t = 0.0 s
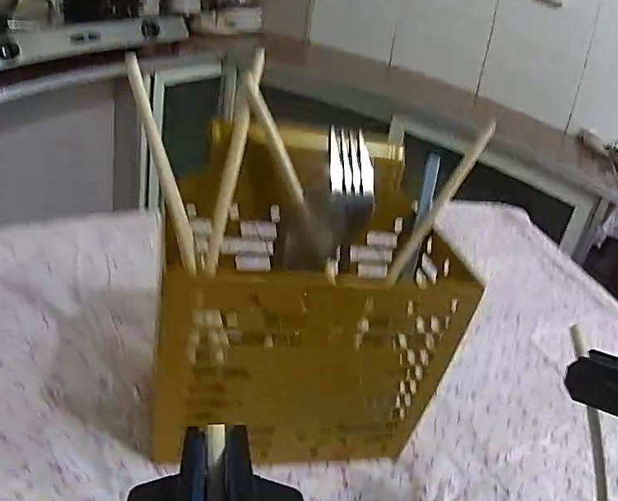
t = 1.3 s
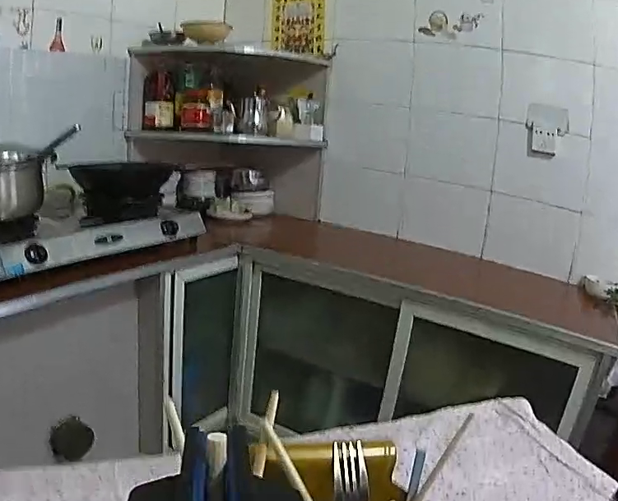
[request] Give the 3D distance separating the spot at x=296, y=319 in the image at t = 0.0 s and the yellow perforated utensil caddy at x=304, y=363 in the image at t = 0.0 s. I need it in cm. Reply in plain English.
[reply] The straight-line distance between the spot at x=296, y=319 in the image at t = 0.0 s and the yellow perforated utensil caddy at x=304, y=363 in the image at t = 0.0 s is 2.8 centimetres.
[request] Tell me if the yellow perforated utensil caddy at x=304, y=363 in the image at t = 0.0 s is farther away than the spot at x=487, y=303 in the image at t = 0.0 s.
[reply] No
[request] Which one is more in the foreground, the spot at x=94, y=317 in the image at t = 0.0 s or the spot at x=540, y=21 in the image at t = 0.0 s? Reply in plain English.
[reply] Checking the spot at x=94, y=317 in the image at t = 0.0 s against the spot at x=540, y=21 in the image at t = 0.0 s, the one with less depth is the spot at x=94, y=317 in the image at t = 0.0 s.
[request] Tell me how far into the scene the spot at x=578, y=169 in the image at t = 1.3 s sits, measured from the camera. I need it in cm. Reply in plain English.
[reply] Measured from the camera, the spot at x=578, y=169 in the image at t = 1.3 s is 155.3 centimetres away.
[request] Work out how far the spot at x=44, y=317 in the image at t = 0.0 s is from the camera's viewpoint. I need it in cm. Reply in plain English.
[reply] The spot at x=44, y=317 in the image at t = 0.0 s is at a depth of 32.6 centimetres.
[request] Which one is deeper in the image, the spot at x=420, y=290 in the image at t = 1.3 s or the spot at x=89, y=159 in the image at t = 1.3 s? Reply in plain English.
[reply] For the spot at x=89, y=159 in the image at t = 1.3 s versus the spot at x=420, y=290 in the image at t = 1.3 s, the deeper object is the spot at x=89, y=159 in the image at t = 1.3 s.
